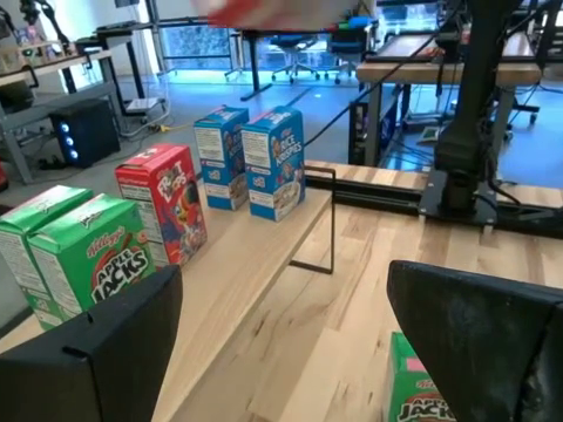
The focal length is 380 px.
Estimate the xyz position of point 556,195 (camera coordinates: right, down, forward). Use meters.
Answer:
(0.527, -0.030, 0.773)

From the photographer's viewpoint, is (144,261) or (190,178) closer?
(144,261)

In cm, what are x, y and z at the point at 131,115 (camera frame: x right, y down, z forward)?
(-151.1, -96.5, 371.6)

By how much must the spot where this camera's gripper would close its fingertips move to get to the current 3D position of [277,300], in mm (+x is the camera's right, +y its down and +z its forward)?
(-8, 115, 461)

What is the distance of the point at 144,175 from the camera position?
1.123ft

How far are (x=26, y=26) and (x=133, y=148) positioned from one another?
3.903 ft

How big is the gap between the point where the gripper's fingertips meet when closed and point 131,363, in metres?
0.050

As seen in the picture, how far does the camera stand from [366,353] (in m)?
0.484

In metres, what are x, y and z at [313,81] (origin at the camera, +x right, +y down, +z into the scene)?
(0.390, -1.608, 4.776)

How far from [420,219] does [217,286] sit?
1.611ft

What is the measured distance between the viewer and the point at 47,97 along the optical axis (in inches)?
121.90

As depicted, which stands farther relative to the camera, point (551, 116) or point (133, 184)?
point (551, 116)

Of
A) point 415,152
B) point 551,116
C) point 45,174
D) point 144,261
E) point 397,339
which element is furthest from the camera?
point 551,116

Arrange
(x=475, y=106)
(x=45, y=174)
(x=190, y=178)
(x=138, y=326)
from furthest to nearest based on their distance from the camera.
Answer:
(x=45, y=174) > (x=475, y=106) > (x=190, y=178) > (x=138, y=326)

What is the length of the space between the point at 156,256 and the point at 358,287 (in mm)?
324

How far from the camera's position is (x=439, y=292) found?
84mm

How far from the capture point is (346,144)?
308.3 cm

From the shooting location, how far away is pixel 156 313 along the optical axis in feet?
0.275

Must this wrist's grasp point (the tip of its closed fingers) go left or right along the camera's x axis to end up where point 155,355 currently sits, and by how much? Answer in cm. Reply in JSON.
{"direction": "left", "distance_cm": 2.9}

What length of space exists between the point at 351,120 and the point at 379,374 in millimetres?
2454

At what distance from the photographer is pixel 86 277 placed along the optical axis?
0.862 feet

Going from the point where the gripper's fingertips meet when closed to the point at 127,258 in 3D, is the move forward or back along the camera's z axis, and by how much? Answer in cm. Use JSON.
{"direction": "forward", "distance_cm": 18.4}

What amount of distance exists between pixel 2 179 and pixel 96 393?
3401mm

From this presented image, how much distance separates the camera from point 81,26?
141.28 inches

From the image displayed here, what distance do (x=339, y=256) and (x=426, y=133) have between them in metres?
2.610

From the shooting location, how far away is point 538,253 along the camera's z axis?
2.096ft

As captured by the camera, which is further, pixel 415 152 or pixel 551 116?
pixel 551 116
